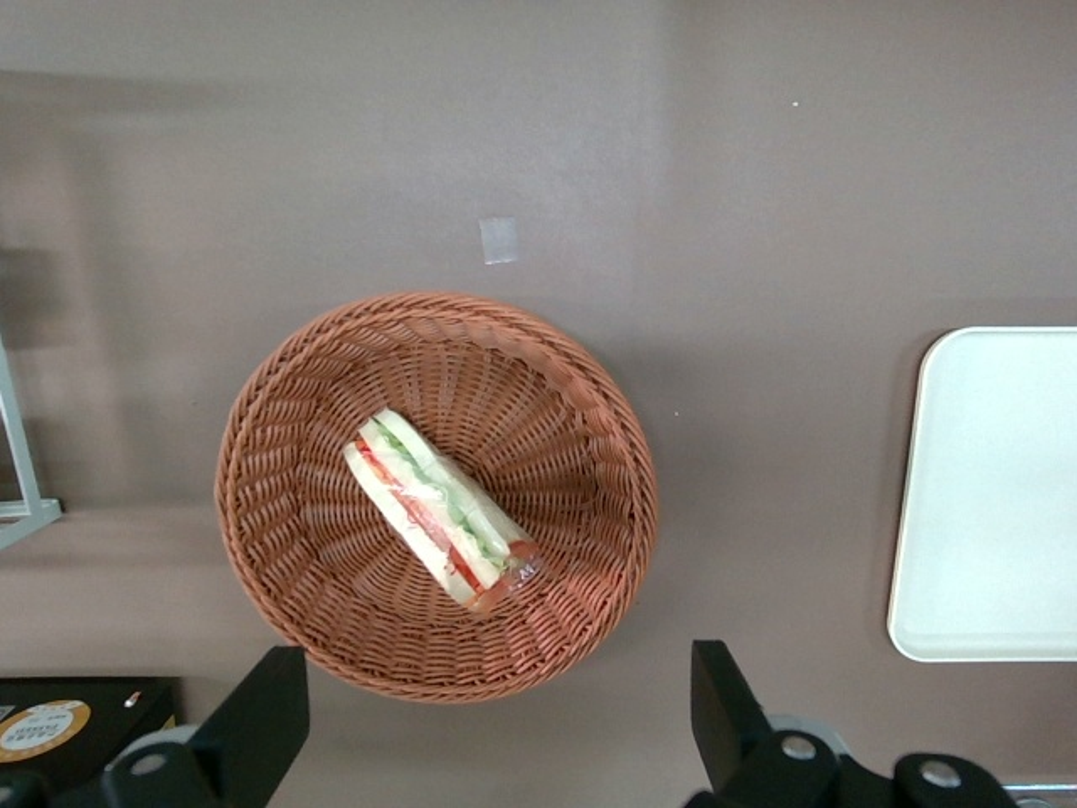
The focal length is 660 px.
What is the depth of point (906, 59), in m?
0.424
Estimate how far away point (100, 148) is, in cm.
43.8
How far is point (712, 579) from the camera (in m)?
0.508
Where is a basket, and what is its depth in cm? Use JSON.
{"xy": [574, 406], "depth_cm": 45.4}
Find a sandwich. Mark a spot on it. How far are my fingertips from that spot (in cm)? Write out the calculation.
Where the fingertips would meet: pixel (495, 623), depth ≈ 16.3 cm
Sandwich: pixel (441, 509), depth ≈ 39.6 cm
Forward = object depth − fingertip depth = 39.6 − 16.3 = 23.3 cm
Right of the fingertips ≈ -5.0 cm
Down from the fingertips ≈ 0.5 cm
Straight-line distance = √(forward² + right² + down²) = √(23.3² + (-5.0)² + 0.5²) = 23.8 cm
